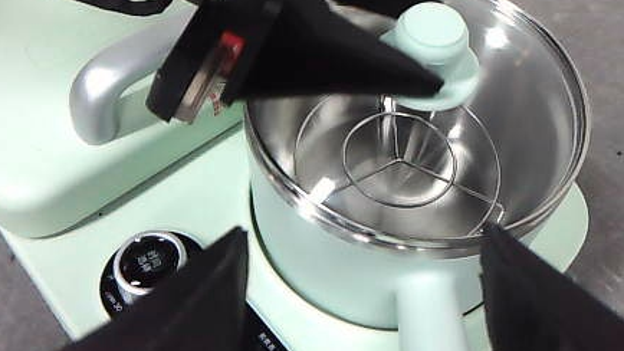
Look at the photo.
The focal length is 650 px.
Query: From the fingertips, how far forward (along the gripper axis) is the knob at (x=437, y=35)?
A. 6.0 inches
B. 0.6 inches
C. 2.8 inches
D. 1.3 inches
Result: A
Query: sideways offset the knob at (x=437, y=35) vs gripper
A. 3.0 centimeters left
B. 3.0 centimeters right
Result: B
